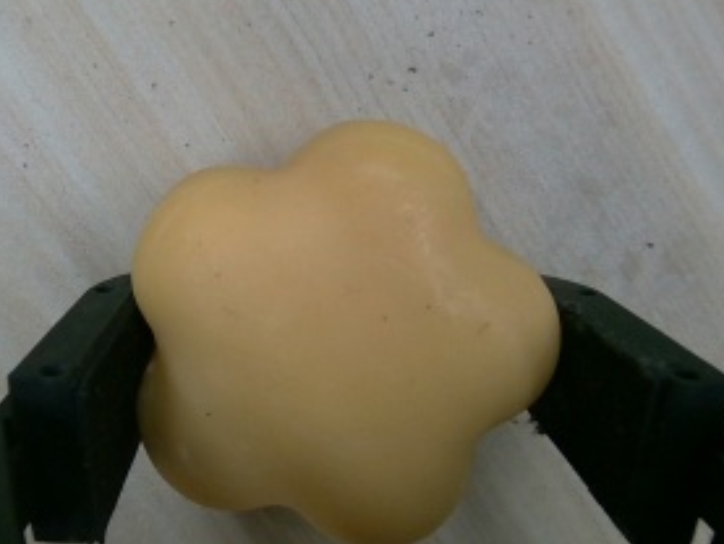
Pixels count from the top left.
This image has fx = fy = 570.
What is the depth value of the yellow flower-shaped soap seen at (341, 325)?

0.071 meters.

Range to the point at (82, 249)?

0.103 meters.

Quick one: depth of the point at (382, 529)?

0.073 meters.

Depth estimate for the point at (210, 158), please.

0.106 meters.

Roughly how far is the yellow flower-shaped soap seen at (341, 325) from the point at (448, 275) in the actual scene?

0.015 meters.

